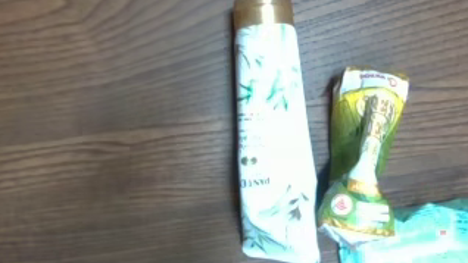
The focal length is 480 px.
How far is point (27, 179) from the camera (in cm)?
39.8
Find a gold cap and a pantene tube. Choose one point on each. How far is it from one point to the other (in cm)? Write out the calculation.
Gold cap: at (261, 9), depth ≈ 37.6 cm
Pantene tube: at (274, 146), depth ≈ 36.0 cm
Gap in the image plane ≈ 10.5 cm
Depth gap = 37.6 - 36.0 = 1.6 cm
Total distance = sqrt(gap in the image plane^2 + depth gap^2) = sqrt(10.5^2 + 1.6^2) = 10.6 cm
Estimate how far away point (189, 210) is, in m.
0.397
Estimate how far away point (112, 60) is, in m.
0.412
